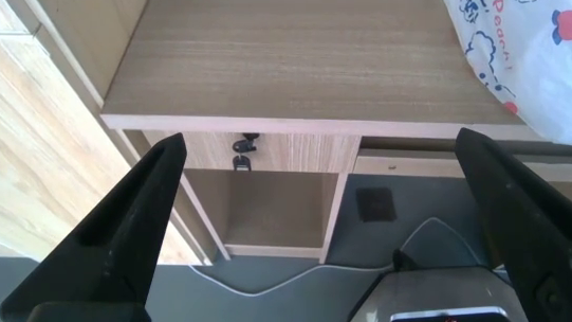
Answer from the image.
Estimate depth: the spot at column 183, row 196.
711 mm
How much farther than the spot at column 131, row 286 is the spot at column 438, row 19 from the camera?
425 mm
dist the spot at column 162, row 292 to the spot at column 131, row 286?
1042 mm
